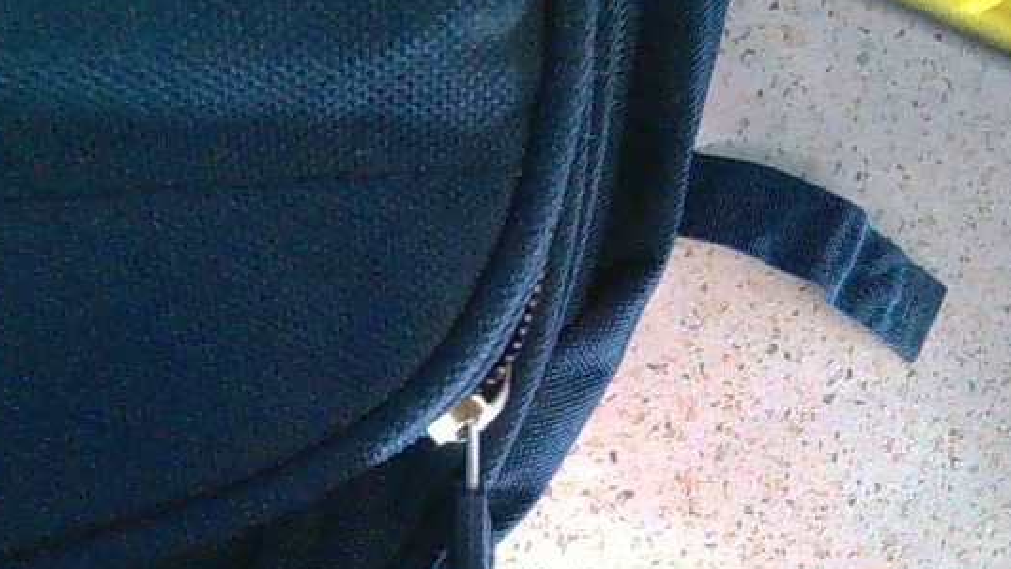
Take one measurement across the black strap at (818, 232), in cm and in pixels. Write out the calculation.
True size: about 2.3 cm
Edges: (795, 275), (838, 197)
Size in the image = sqrt((838 - 795)^2 + (275 - 197)^2) = 89 px
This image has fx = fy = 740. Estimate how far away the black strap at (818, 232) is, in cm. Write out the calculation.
Depth = focal length * true size / size in the image = 740 * 2.3 / 89 = 19.1 cm
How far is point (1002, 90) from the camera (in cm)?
21.9
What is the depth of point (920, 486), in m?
0.233
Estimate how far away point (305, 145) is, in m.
0.090
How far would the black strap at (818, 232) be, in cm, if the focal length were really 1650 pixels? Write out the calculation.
Depth = focal length * true size / size in the image = 1650 * 2.3 / 89 = 42.6 cm
